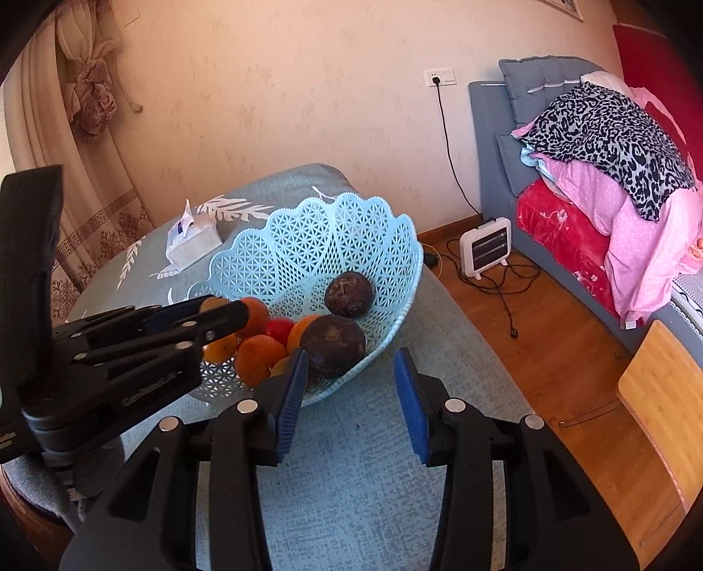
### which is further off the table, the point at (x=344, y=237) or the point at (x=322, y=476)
Of the point at (x=344, y=237) and the point at (x=322, y=476), the point at (x=344, y=237) is higher.

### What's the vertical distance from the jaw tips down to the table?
The tool tip's height over the table is 52 millimetres.

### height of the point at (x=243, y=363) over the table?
Measured up from the table, the point at (x=243, y=363) is at 42 millimetres.

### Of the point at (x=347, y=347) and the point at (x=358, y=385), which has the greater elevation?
Of the point at (x=347, y=347) and the point at (x=358, y=385), the point at (x=347, y=347) is higher.

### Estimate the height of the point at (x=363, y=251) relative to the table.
The point at (x=363, y=251) is 30 millimetres above the table.

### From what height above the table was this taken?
The lens's height over the table is 155 millimetres.

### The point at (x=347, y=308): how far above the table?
Relative to the table, the height of the point at (x=347, y=308) is 23 millimetres.

